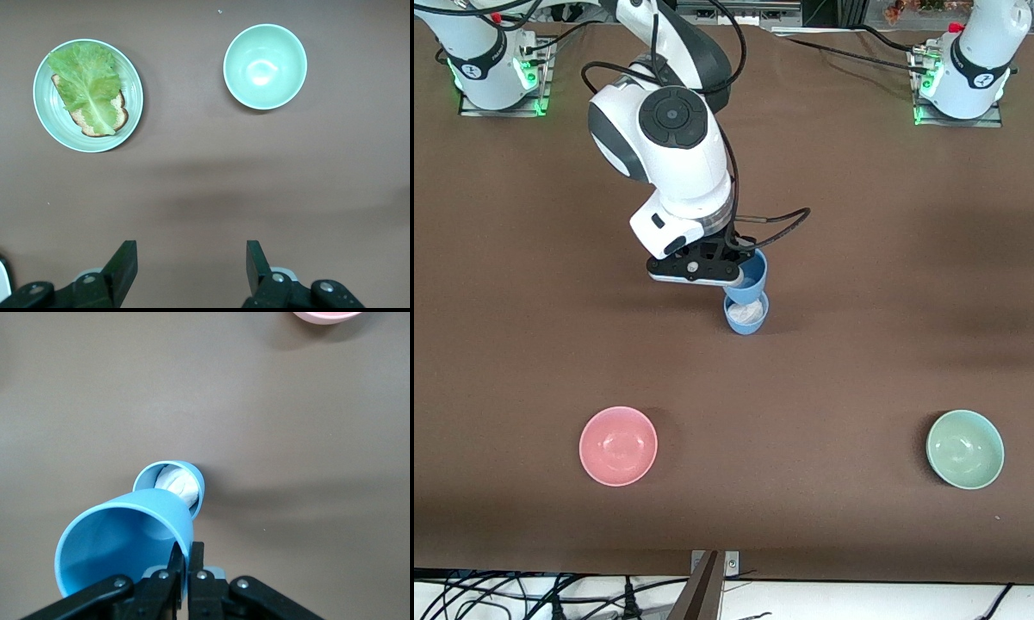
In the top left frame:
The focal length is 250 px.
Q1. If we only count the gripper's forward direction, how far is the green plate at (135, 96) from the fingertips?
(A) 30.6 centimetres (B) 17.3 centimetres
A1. A

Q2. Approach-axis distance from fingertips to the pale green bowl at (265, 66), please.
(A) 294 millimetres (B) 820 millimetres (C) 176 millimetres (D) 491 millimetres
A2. A

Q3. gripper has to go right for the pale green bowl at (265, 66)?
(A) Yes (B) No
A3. A

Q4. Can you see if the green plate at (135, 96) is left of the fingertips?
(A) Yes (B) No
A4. A

